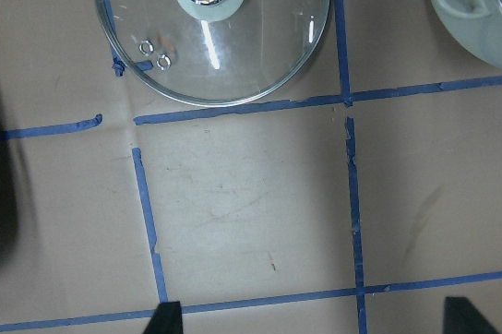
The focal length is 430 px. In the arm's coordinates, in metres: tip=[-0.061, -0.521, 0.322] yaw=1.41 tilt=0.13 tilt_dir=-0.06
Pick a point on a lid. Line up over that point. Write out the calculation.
Lid: pixel (220, 12)
Spot straight below the gripper: (283, 140)
Gap right in the image ≈ -0.060 m
Gap up in the image ≈ 0.133 m
Image right, in the arm's axes = (cos(yaw), sin(yaw)) = (cos(1.41), sin(1.41)) = (0.160, 0.987)
Image up, in the arm's axes = (-sin(yaw), cos(yaw)) = (-0.987, 0.160)
Move = gap right × image right + gap up × image up = -0.060 × (0.160, 0.987) + 0.133 × (-0.987, 0.160) = (-0.141, -0.038) m
New position = tip + move = (-0.061, -0.521) + (-0.141, -0.038) = (-0.202, -0.559) m
Distance to move = √((-0.141)² + (-0.038)²) = 0.146 m
Lined up before moving (within 0.02 m)? 0.146 ≥ 0.02, so no
